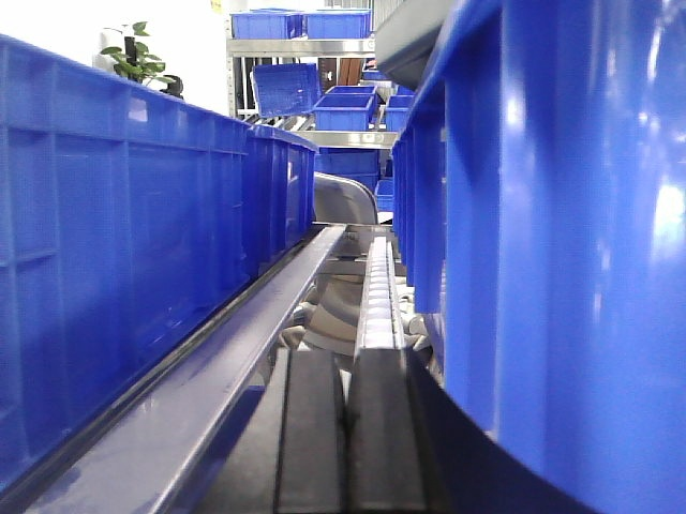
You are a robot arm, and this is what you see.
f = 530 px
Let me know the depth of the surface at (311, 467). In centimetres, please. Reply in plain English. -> From where the picture was taken, the surface at (311, 467) is about 7.3 cm away.
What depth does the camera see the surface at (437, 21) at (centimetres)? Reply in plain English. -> From the viewpoint of this photo, the surface at (437, 21) is 20.4 cm away.
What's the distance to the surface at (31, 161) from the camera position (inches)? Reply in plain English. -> The camera sees the surface at (31, 161) at a depth of 8.4 in.
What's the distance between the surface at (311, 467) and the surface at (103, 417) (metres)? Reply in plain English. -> The Euclidean distance from the surface at (311, 467) to the surface at (103, 417) measures 0.233 m.
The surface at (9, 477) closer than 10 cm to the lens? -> nope
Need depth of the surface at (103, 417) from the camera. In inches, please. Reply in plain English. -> The surface at (103, 417) is at a depth of 10.5 in.
